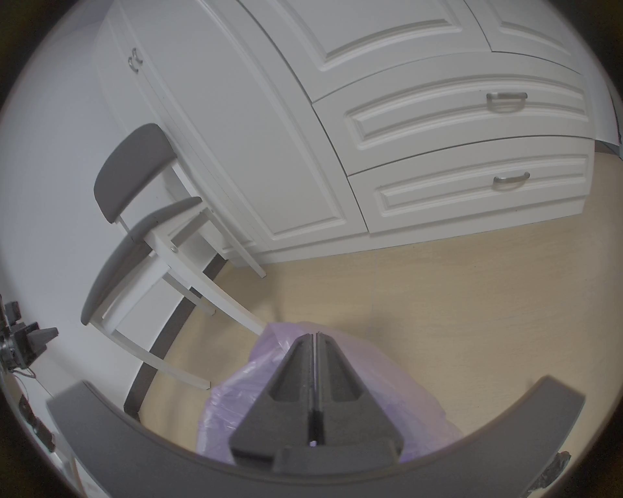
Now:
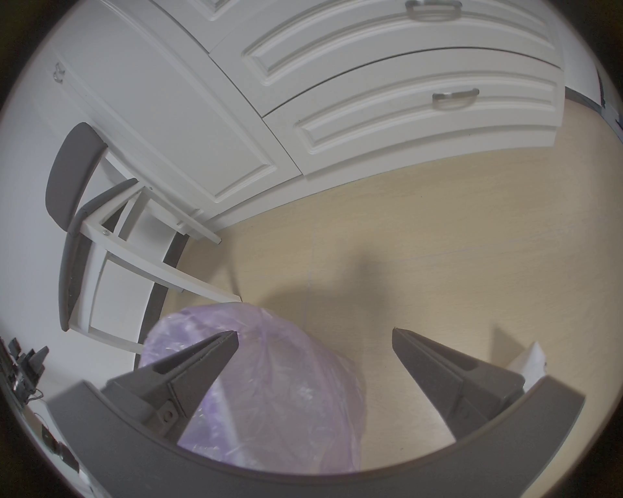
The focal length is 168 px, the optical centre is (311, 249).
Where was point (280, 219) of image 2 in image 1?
[336, 269]
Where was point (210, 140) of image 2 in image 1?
[289, 183]
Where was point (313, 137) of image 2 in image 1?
[388, 202]
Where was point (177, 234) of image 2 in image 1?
[217, 257]
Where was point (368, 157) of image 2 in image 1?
[430, 225]
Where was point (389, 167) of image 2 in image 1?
[446, 235]
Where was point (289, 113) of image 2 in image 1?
[373, 178]
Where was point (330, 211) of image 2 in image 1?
[390, 270]
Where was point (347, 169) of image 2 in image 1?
[409, 233]
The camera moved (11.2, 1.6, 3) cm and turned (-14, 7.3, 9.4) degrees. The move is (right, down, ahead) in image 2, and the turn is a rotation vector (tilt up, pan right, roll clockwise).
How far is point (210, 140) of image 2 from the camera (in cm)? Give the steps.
Same point in image 1: (289, 183)
Lens distortion: too large to triangulate
Estimated depth ≈ 34.6 cm
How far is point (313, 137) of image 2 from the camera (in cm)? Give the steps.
Same point in image 1: (388, 202)
Lens distortion: too large to triangulate
Estimated depth ≈ 34.0 cm
